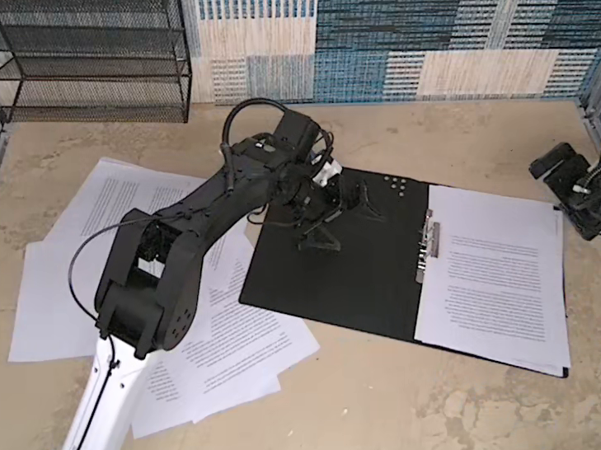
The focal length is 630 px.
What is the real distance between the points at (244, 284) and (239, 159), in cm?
28.0
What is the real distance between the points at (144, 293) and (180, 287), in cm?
4.5
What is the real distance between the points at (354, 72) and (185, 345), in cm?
61.0
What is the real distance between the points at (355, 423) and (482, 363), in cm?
20.7
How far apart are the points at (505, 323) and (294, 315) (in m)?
0.317
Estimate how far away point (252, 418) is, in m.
0.870
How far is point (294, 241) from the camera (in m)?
0.983
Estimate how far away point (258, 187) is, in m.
0.767
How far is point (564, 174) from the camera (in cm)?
89.9
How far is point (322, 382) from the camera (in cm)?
88.9
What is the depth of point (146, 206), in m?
1.091
